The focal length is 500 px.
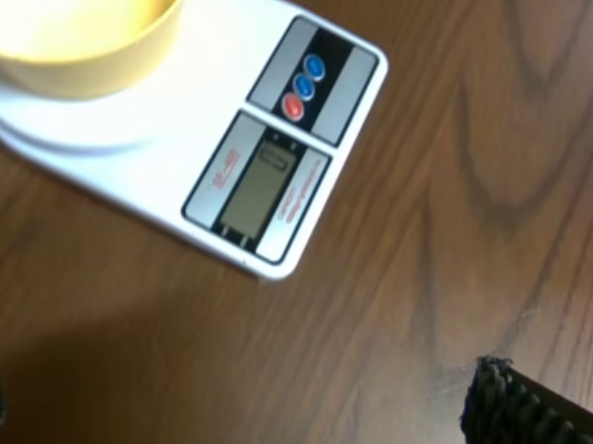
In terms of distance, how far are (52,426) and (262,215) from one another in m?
0.138

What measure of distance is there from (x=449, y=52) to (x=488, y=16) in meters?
0.042

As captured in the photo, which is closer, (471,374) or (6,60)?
(6,60)

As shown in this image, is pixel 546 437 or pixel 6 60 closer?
pixel 546 437

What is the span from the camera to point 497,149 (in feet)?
0.977

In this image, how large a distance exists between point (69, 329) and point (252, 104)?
0.147m

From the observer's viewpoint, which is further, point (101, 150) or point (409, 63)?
point (409, 63)

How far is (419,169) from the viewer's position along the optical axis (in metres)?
0.287

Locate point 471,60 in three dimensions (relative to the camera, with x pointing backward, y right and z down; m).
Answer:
(-0.320, 0.106, -0.100)

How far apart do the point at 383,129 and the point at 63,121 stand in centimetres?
17.4

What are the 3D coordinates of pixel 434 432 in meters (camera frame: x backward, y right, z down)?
(-0.237, 0.062, 0.097)

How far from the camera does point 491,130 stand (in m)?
0.302

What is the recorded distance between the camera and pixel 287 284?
25.3 cm

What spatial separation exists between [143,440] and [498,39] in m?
0.310

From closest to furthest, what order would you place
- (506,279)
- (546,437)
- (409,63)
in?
(546,437), (506,279), (409,63)

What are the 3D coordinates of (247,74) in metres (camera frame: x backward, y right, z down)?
(-0.269, -0.027, -0.080)

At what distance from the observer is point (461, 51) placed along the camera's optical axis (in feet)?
1.054

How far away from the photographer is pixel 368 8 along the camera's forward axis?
32.5cm

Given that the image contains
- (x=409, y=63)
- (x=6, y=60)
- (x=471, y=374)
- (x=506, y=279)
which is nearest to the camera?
(x=6, y=60)

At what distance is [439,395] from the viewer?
0.244m

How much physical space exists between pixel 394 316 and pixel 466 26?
0.642 feet

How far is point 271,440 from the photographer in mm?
226

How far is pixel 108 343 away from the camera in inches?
9.06
